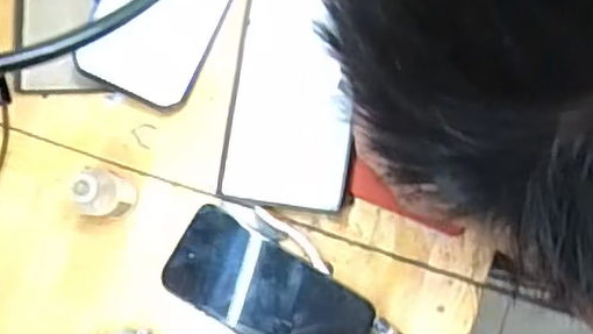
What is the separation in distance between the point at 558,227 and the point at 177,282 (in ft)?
1.29

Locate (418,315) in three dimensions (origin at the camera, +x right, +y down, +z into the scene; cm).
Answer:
(9.3, 11.4, 57.7)

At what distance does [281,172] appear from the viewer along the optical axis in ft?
1.94

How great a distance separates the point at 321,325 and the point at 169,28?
0.26 meters

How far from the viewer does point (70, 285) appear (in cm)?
60.3

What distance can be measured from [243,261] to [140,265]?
84 mm

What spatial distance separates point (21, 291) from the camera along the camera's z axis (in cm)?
60.3

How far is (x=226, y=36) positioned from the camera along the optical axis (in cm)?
58.8

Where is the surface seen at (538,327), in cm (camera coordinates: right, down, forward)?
(38.0, 25.2, 118.9)

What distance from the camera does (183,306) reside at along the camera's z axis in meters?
0.58

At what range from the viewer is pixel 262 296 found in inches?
22.64

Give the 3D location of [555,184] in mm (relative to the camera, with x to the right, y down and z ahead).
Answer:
(79, 5, 231)

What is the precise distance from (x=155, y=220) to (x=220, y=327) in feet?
0.32

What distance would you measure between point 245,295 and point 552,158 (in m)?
0.38

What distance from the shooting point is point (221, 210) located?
577mm

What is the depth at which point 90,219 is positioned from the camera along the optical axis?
23.49 inches

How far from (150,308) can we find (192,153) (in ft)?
0.42

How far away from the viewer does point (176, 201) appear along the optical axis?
0.58m
